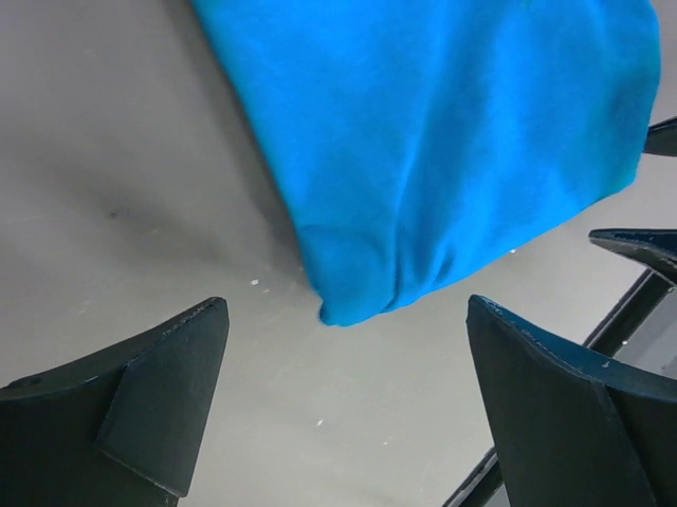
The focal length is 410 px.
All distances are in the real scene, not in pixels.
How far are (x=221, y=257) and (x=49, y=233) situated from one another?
6.0 cm

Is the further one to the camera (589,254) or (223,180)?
(589,254)

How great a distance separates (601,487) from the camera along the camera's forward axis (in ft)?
0.236

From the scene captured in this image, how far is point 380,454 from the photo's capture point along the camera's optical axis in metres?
0.250

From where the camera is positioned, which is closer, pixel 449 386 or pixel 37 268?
pixel 37 268

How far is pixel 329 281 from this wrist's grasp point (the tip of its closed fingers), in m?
0.014

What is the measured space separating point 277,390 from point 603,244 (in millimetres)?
183

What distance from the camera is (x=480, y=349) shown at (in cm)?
13.4

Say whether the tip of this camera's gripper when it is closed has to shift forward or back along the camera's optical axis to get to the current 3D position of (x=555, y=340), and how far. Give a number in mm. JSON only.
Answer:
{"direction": "back", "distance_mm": 50}

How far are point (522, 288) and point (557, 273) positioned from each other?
0.094 feet

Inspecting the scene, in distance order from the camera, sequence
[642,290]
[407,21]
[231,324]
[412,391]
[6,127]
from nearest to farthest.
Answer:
[6,127] → [407,21] → [231,324] → [412,391] → [642,290]

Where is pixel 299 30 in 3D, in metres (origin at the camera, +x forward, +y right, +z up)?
(0.139, -0.015, 0.076)

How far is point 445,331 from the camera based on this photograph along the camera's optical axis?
23.5 cm

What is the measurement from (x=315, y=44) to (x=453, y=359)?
0.611ft

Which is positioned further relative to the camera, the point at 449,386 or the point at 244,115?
the point at 449,386

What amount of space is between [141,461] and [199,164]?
0.337 feet

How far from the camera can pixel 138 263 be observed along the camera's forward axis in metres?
0.157

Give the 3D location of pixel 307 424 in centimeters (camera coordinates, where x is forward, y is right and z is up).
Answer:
(21.9, -1.9, -9.0)

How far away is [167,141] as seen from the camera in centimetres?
14.7

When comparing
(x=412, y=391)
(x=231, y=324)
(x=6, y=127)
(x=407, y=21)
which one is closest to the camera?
(x=6, y=127)

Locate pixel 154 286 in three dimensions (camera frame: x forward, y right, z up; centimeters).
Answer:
(16.3, -7.5, -1.3)

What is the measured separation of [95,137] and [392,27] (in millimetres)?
111

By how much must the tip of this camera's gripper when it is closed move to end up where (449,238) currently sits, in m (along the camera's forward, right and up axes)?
(0.014, 0.041, 0.025)

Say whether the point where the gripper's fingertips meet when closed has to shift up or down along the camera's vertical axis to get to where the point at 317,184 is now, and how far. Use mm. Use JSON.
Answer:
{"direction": "up", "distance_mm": 45}

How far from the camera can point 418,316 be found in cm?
22.3

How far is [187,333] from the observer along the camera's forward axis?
0.113m

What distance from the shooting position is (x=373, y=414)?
236 millimetres
